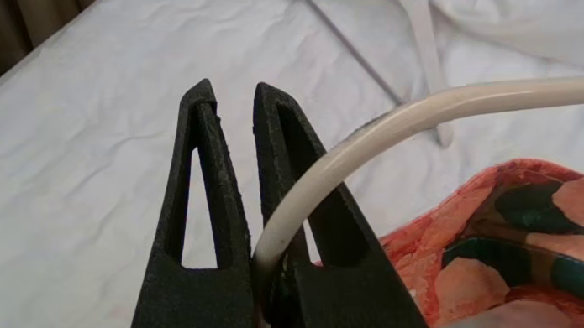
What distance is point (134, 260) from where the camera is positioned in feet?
2.112

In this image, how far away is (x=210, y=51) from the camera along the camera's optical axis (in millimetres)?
867

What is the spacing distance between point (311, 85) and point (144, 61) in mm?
271

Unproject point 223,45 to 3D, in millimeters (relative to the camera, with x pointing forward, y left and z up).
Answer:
(875, 113, 196)

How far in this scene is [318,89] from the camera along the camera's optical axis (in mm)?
820

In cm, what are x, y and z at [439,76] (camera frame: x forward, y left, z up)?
(79.8, -20.4, 12.5)

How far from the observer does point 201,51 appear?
0.866m

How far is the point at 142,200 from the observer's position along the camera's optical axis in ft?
2.290

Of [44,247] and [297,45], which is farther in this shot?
[297,45]

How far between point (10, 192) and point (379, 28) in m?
0.612

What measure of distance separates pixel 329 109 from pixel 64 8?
1.065 meters

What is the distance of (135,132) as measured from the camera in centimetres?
76.6

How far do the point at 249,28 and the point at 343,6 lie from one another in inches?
6.30

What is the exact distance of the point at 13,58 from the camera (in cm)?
156.3

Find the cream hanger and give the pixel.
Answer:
(374, 131)

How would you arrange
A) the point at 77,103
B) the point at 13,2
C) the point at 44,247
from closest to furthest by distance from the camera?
1. the point at 44,247
2. the point at 77,103
3. the point at 13,2

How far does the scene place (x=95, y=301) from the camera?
0.610m
